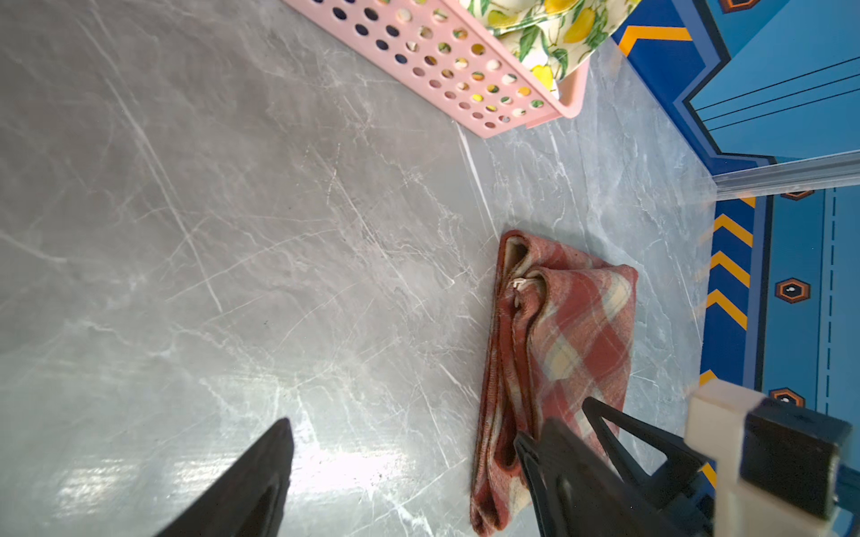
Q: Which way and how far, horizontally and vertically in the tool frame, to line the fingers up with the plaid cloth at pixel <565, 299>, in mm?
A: right 131 and down 57
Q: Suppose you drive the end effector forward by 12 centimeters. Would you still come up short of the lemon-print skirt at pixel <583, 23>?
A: yes
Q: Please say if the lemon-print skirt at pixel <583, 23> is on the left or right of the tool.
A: right
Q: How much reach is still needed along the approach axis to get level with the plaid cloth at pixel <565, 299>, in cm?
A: 15.9
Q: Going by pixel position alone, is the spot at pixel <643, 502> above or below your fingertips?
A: below
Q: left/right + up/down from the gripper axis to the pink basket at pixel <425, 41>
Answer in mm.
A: right 7 and up 119
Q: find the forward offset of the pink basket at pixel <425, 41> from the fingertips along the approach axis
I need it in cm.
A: 16.1
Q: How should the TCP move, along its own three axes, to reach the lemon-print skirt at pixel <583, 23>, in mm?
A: right 121, up 134 and forward 201
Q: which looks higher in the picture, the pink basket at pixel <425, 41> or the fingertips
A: the pink basket at pixel <425, 41>
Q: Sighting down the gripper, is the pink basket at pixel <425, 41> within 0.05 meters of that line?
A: no
